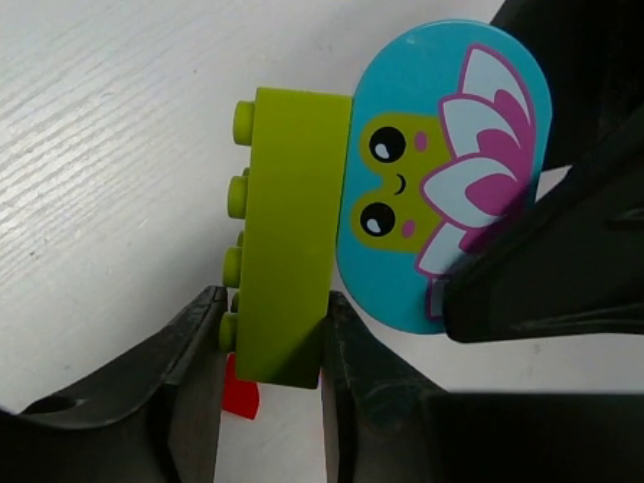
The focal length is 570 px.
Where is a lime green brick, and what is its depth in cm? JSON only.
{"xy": [291, 221], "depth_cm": 11.8}
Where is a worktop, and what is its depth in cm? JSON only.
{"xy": [18, 104], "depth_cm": 25.4}
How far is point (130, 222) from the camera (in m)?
0.270
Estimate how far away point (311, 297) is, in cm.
12.2
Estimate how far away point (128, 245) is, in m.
0.269
